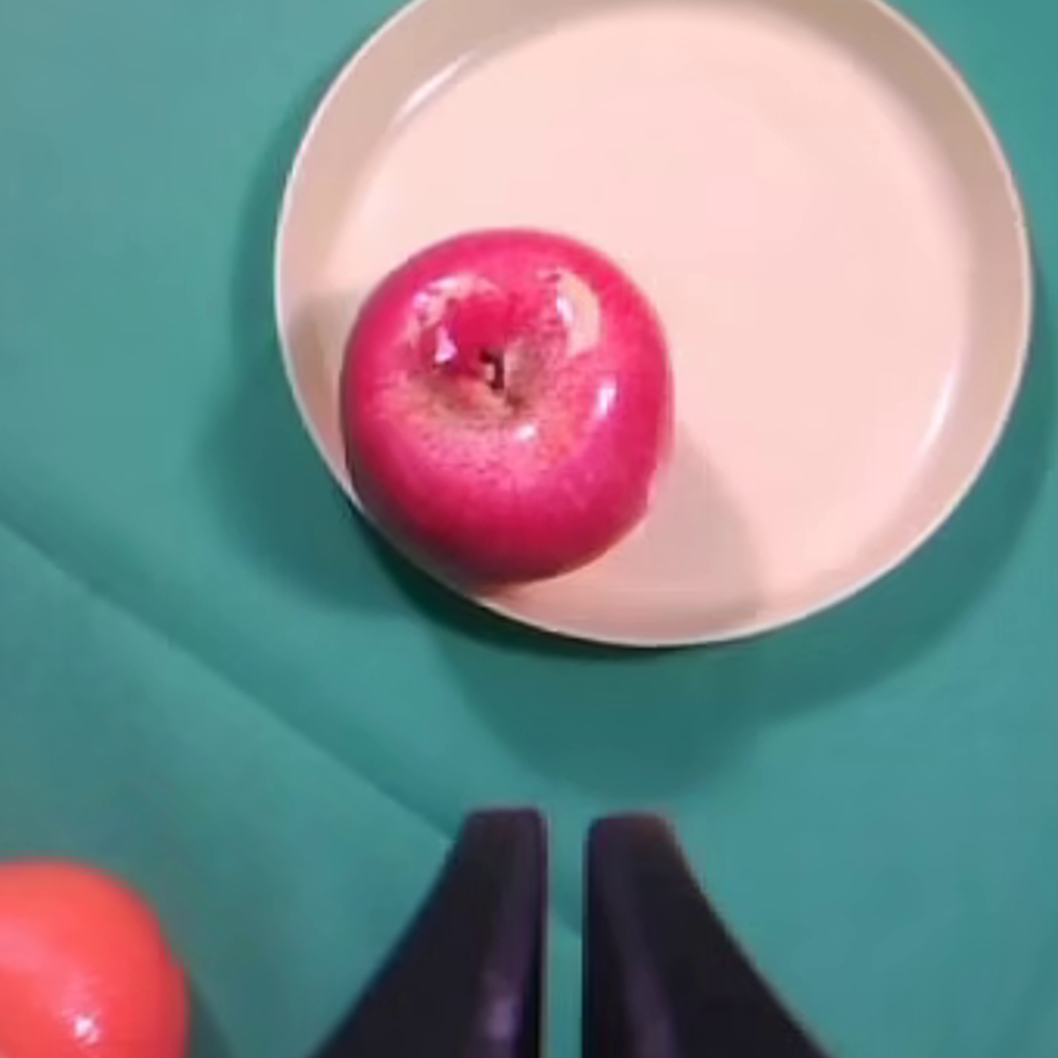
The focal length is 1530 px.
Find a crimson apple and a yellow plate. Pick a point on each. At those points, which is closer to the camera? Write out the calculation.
Crimson apple: at (502, 406), depth ~ 31.3 cm
Yellow plate: at (810, 175), depth ~ 39.6 cm
Compare the depths: 31.3 < 39.6
Closer: crimson apple
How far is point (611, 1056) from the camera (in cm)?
9.4
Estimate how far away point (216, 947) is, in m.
0.360
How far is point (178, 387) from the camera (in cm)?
38.6
